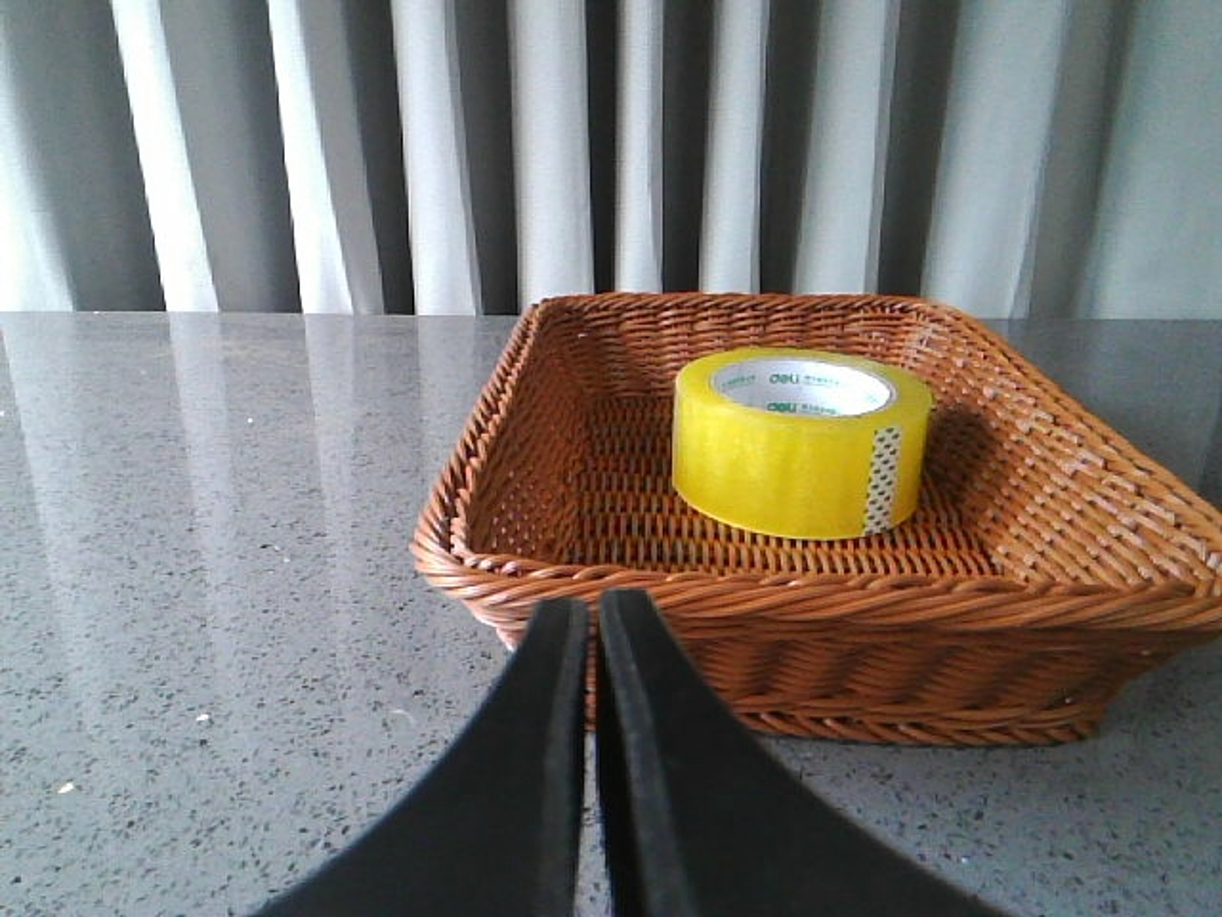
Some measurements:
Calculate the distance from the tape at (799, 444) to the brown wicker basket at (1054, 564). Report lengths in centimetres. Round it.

10

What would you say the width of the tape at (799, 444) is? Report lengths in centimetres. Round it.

10

